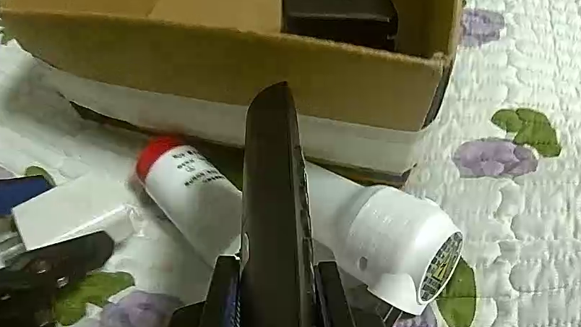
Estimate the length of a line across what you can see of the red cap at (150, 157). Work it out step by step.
Real span ≈ 2.7 cm
Endpoints: (135, 171), (174, 137)
Span in the image = sqrt((174 - 135)^2 + (171 - 137)^2) = 52 px
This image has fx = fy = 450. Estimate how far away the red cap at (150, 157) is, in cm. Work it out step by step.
Depth = focal length * real span / span in the image = 450 * 2.7 / 52 = 23.4 cm
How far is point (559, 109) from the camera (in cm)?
22.9
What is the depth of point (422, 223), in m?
0.17
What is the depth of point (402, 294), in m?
0.16
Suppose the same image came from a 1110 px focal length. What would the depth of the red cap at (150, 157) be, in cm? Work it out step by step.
Depth = focal length * real span / span in the image = 1110 * 2.7 / 52 = 57.6 cm
